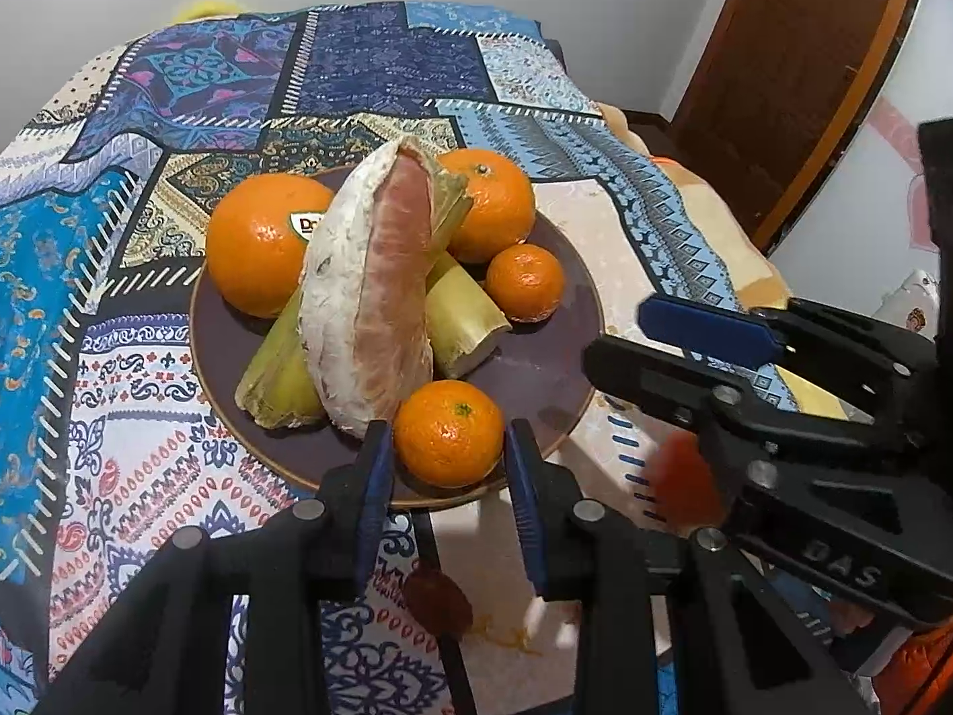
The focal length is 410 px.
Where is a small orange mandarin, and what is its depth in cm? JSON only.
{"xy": [450, 433], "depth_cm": 10.8}
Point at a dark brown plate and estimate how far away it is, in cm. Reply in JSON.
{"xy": [546, 364], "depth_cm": 18.4}
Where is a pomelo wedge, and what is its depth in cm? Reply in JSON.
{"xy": [378, 290], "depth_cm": 11.1}
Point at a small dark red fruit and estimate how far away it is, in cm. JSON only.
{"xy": [438, 591], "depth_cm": 12.2}
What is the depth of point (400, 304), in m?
0.119
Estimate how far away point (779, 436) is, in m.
0.065
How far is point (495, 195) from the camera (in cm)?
18.7
